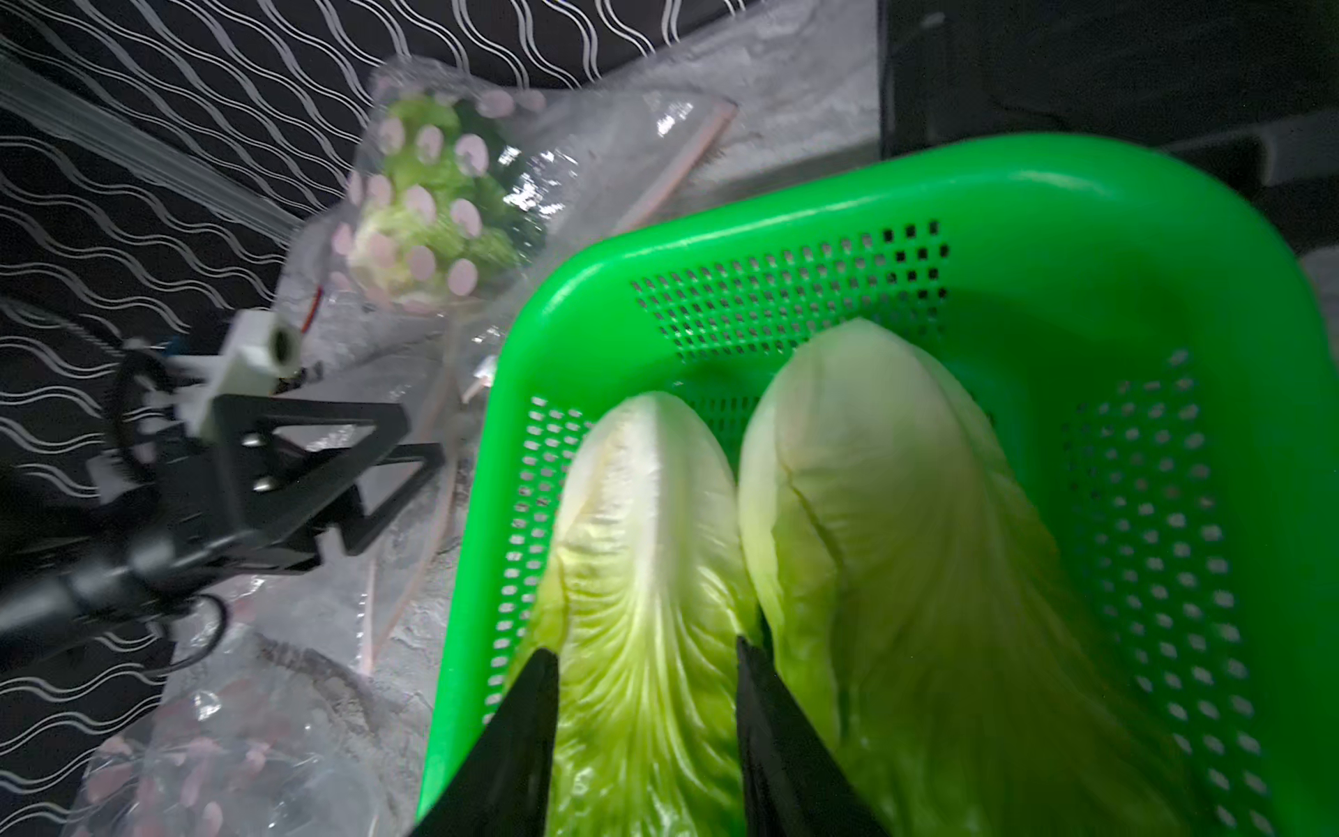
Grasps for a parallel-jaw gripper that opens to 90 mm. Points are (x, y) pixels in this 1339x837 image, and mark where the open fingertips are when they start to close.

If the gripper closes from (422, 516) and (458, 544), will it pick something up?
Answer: No

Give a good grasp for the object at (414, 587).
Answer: [[405, 554], [445, 589]]

